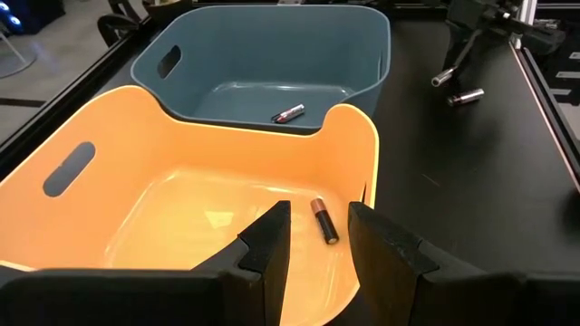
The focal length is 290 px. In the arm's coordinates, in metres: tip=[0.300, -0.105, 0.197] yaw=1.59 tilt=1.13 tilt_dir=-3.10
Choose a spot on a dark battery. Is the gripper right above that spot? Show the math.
Dark battery: at (323, 222)
Spot straight below the gripper: below the image
Error right in the image ~ 0.014 m
Error up in the image ~ 0.108 m
Image right, in the arm's axes = (cos(yaw), sin(yaw)) = (cos(1.59), sin(1.59)) = (-0.019, 1.000)
Image up, in the arm's axes = (-sin(yaw), cos(yaw)) = (-1.000, -0.019)
Move = error right * image right + error up * image up = 0.014 * (-0.019, 1.000) + 0.108 * (-1.000, -0.019) = (-0.108, 0.012) m
Goal = tip + move = (0.300, -0.105) + (-0.108, 0.012) = (0.192, -0.093) m
Length of the move = sqrt((-0.108)**2 + 0.012**2) = 0.109 m
Lined up (within 0.02 m)? 0.109 >= 0.02, so no
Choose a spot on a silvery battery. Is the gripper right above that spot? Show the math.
Silvery battery: at (289, 114)
Spot straight below the gripper: below the image
Error right in the image ~ -0.023 m
Error up in the image ~ 0.311 m
Image right, in the arm's axes = (cos(yaw), sin(yaw)) = (cos(1.59), sin(1.59)) = (-0.019, 1.000)
Image up, in the arm's axes = (-sin(yaw), cos(yaw)) = (-1.000, -0.019)
Move = error right * image right + error up * image up = -0.023 * (-0.019, 1.000) + 0.311 * (-1.000, -0.019) = (-0.311, -0.029) m
Goal = tip + move = (0.300, -0.105) + (-0.311, -0.029) = (-0.011, -0.134) m
Length of the move = sqrt((-0.311)**2 + (-0.029)**2) = 0.312 m
Lined up (within 0.02 m)? 0.312 >= 0.02, so no
